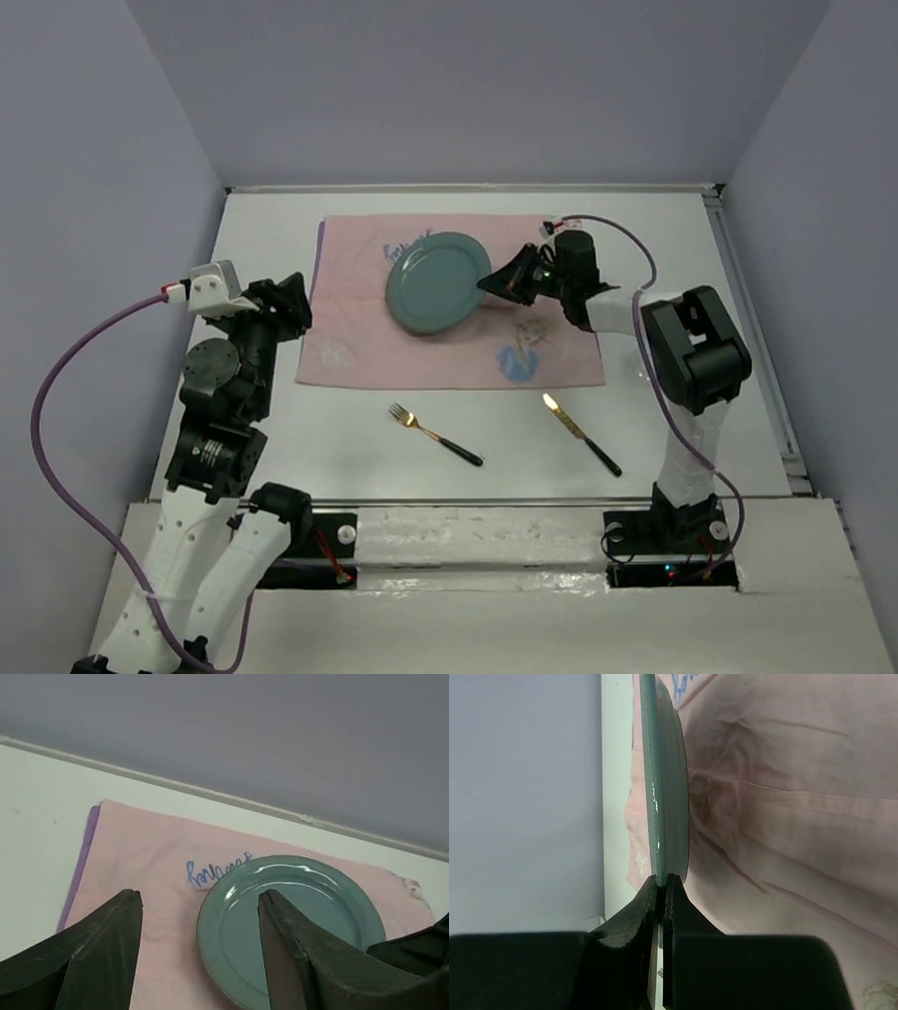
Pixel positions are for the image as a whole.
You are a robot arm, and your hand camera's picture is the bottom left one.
1. To get my fingers lined up with the plate near (241,935), which way and how far do I move sideways? Report lengths in inches. Just the number. Use signs: + is right.
1.5
2. What forward advance puts the fingertips level with the plate near (241,935)? Report lengths in inches. Just the number.
7.0
